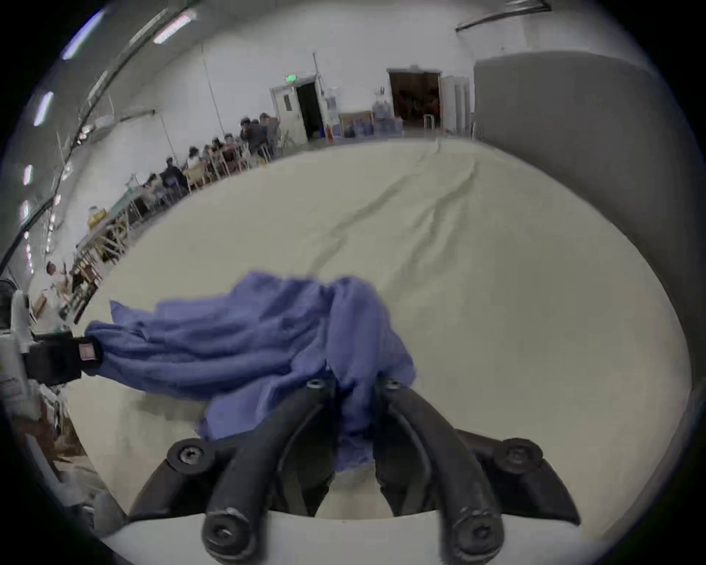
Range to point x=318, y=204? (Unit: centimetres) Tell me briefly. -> Seen from the camera, point x=318, y=204 lies at a depth of 42.0 cm.
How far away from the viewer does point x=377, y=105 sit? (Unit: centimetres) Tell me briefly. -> The distance from the camera to point x=377, y=105 is 456.7 cm.
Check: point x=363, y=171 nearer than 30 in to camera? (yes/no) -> yes
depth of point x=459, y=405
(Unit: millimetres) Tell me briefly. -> From the lens, point x=459, y=405 is about 132 mm away.
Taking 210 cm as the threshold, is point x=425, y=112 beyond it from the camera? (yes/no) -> yes
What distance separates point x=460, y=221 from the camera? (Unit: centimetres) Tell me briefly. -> Point x=460, y=221 appears at a camera distance of 30.0 cm.
